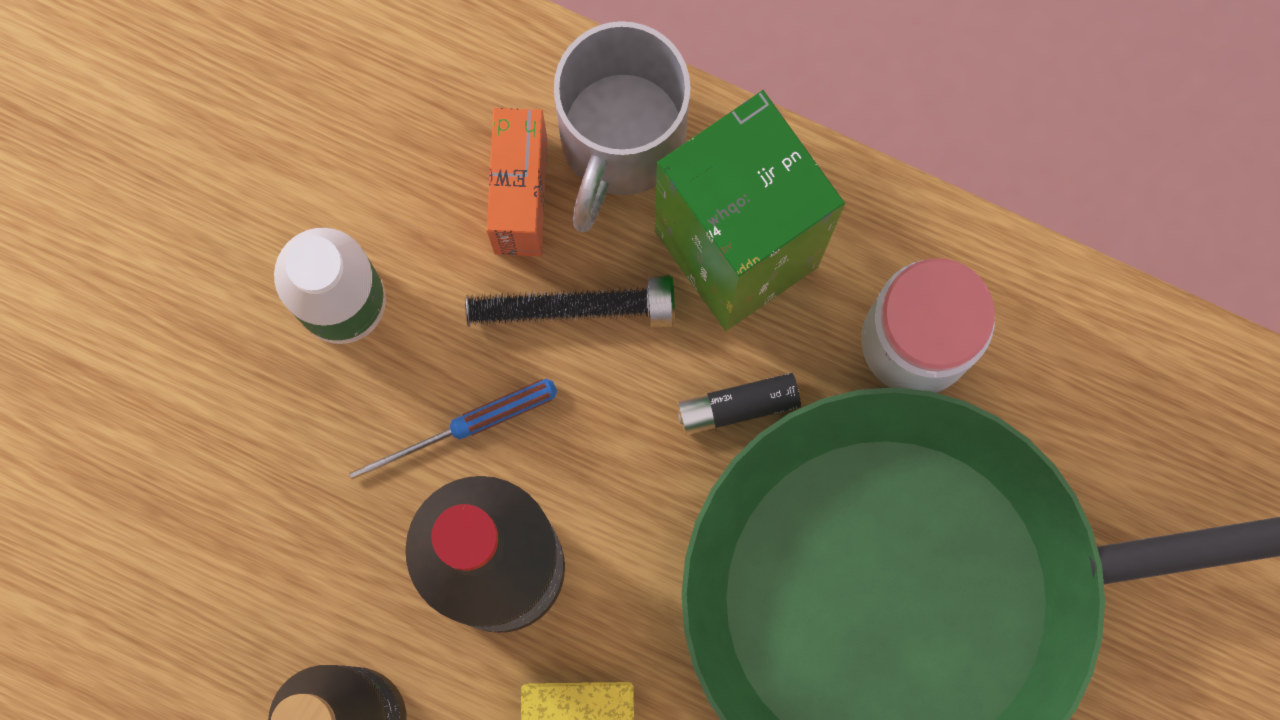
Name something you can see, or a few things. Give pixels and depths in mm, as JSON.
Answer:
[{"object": "screwdriver", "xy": [478, 419], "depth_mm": 1441}, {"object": "box", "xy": [517, 182], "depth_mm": 1394}]

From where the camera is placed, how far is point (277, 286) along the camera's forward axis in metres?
1.37

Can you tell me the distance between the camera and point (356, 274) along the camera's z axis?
1.36 meters

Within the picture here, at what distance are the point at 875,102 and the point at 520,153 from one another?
881mm

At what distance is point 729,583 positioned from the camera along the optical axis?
143.7 cm

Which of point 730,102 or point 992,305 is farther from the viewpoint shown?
point 730,102

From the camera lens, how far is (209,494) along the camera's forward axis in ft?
4.75

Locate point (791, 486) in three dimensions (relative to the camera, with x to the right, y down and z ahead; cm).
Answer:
(8.9, 7.4, 144.5)

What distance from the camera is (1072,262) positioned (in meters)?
1.47

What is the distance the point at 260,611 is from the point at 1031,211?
1001mm

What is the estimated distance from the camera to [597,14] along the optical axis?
2235 mm

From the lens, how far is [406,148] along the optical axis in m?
1.48

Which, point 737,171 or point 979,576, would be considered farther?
point 979,576

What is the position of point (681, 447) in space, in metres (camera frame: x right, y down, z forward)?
(0.024, 0.052, 1.452)

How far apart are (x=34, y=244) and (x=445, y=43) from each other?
27.3 cm

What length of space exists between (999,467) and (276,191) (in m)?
0.46

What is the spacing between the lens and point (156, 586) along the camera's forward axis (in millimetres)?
1441
